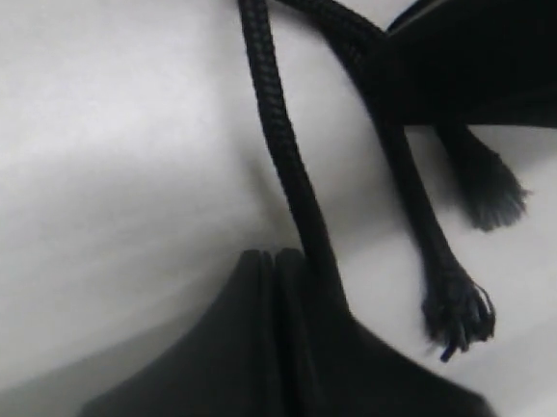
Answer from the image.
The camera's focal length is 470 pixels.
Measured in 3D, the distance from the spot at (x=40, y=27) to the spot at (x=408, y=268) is 0.107 m.
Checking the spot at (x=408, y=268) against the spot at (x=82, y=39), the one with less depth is the spot at (x=82, y=39).
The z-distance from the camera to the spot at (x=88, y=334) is 0.110 m.
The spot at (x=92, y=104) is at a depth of 0.108 m.
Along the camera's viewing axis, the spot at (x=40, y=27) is 0.105 m out.
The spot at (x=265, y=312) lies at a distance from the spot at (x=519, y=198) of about 0.086 m.
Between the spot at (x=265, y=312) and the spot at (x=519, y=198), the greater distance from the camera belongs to the spot at (x=519, y=198).
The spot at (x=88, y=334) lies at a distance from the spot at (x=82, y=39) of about 0.068 m.
